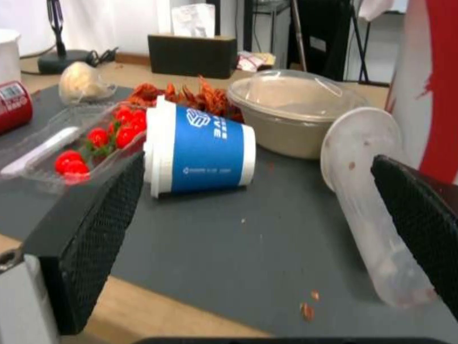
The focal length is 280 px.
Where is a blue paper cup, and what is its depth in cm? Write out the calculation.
Position in the image: (198, 151)
Edge pixels: (144, 147), (255, 147)
Size in pixels = 255 - 144 = 111 px
True size ≈ 12.5 cm
Depth = focal length · true size / size in pixels = 280 · 12.5 / 111 = 31.5 cm
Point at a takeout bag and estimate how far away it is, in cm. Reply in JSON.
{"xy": [446, 104], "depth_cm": 23.2}
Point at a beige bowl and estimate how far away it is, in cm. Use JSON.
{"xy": [293, 123], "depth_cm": 35.6}
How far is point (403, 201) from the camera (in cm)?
10.4
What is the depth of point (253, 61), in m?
1.29
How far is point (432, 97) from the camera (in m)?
0.25
